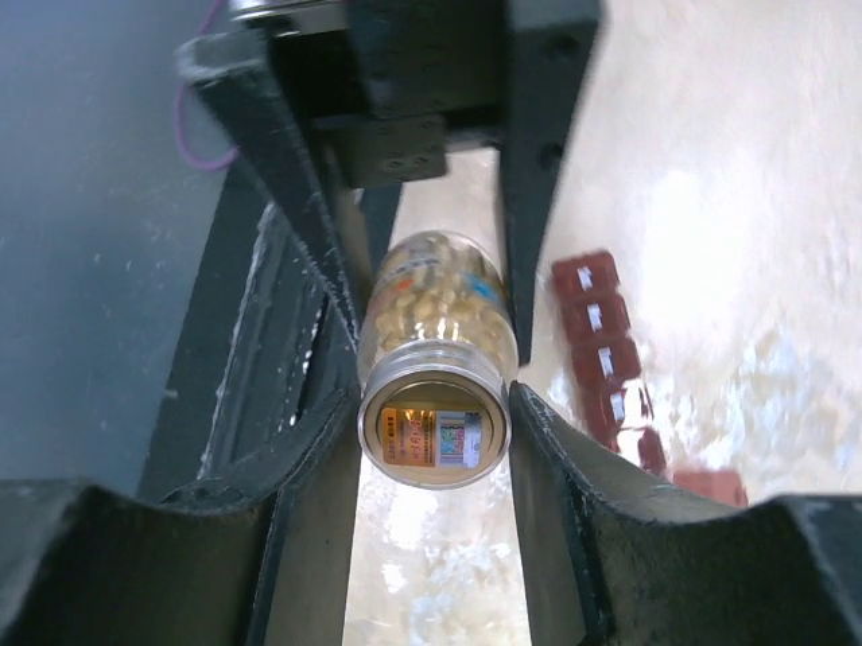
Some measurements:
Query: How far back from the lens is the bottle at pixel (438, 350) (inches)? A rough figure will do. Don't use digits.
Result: Five inches.
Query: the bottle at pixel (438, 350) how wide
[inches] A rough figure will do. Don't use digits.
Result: Two inches.
